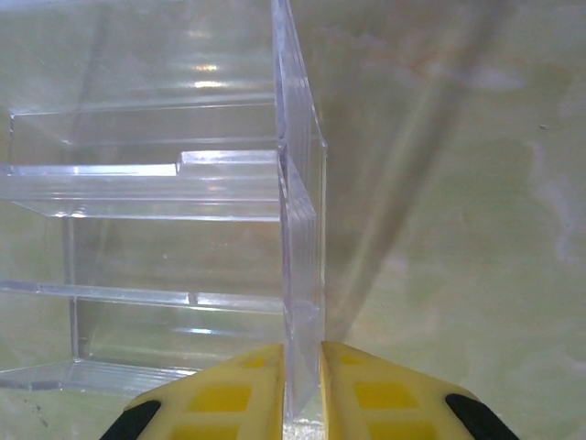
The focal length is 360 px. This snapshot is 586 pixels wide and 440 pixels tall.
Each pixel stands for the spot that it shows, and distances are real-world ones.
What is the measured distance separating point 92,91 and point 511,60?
0.505 ft

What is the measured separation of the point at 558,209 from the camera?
11.6cm

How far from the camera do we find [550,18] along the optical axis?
11.2 centimetres

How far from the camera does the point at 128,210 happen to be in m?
0.142

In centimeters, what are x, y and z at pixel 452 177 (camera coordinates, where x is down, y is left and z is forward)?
(-1.5, -5.3, 12.1)

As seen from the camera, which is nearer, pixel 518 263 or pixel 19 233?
pixel 518 263

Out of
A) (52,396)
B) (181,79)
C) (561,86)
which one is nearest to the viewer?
(561,86)

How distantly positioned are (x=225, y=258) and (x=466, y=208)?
88 millimetres

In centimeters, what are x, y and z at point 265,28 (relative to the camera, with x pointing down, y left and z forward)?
(-6.9, 1.1, 12.8)

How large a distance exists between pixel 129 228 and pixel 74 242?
27mm

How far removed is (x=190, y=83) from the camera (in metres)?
0.134

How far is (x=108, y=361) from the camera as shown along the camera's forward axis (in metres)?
0.150

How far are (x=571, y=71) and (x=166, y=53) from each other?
14.0cm

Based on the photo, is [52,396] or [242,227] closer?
[242,227]

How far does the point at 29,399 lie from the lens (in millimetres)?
160

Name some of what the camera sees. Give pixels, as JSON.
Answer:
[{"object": "clear tray", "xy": [184, 183]}]

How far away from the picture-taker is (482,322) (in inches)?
4.83

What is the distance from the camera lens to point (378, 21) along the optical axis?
4.76 inches
